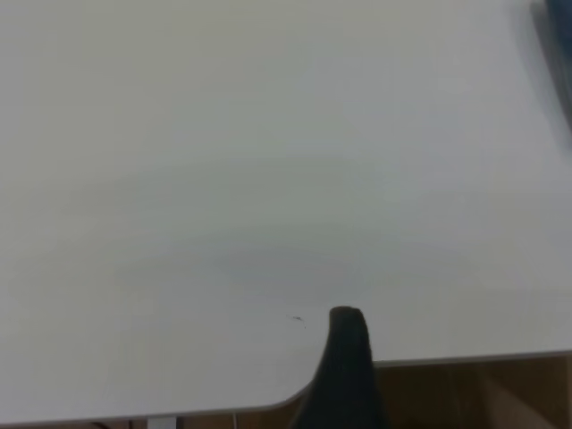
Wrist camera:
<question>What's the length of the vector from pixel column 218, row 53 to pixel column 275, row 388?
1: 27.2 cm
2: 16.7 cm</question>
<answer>1</answer>
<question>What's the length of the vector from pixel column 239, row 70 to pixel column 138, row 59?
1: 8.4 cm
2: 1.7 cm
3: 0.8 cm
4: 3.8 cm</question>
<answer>1</answer>
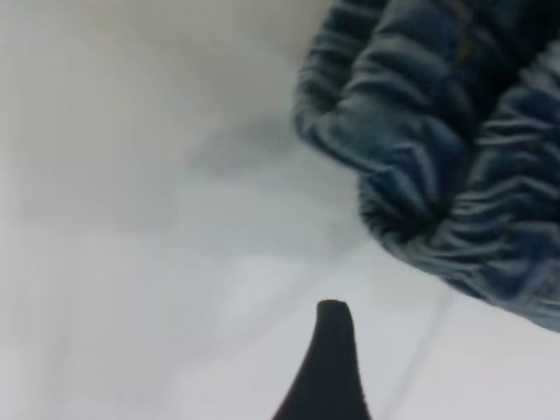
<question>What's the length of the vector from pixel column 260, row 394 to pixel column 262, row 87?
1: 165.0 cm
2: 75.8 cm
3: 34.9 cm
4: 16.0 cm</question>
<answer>4</answer>
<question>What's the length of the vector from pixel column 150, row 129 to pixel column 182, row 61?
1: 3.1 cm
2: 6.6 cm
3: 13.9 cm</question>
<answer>1</answer>
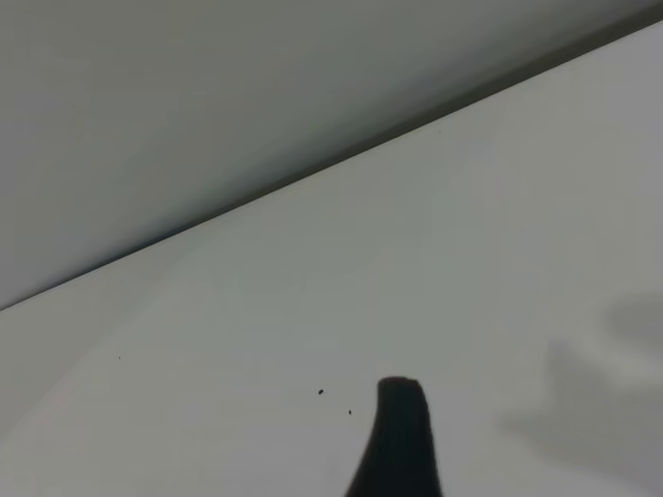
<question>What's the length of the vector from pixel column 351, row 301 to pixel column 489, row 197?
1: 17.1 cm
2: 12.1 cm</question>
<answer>2</answer>
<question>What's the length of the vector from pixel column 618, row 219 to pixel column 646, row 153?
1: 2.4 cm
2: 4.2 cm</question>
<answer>2</answer>
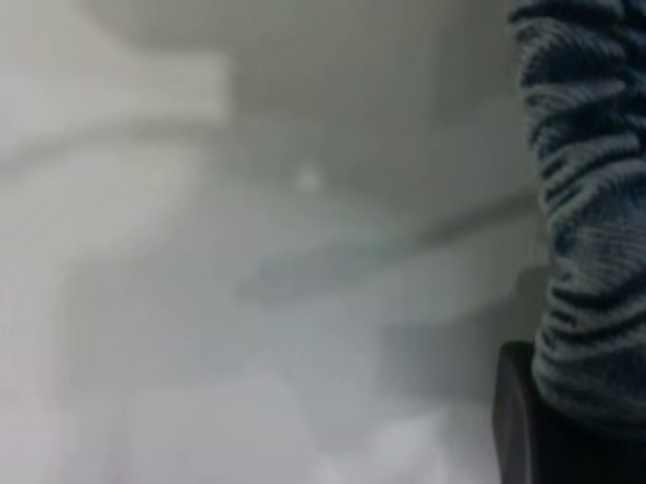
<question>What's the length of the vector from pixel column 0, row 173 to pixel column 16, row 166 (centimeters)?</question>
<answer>0.6 cm</answer>
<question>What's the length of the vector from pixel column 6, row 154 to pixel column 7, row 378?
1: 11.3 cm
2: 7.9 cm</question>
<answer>2</answer>
